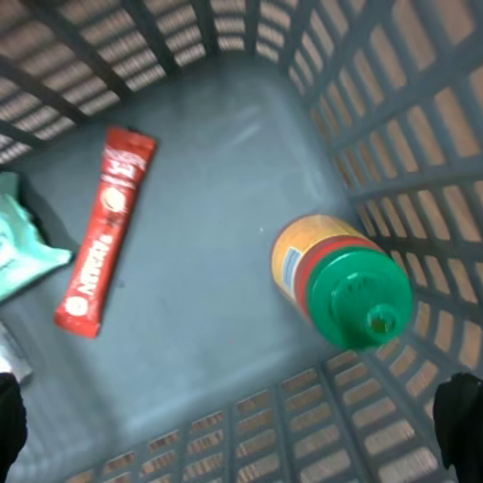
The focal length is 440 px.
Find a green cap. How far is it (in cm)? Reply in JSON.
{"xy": [358, 286], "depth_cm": 16.6}
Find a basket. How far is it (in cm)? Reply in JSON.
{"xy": [439, 120], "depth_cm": 16.5}
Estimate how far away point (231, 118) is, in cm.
31.7
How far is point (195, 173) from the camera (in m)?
0.322
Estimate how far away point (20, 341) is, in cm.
34.0
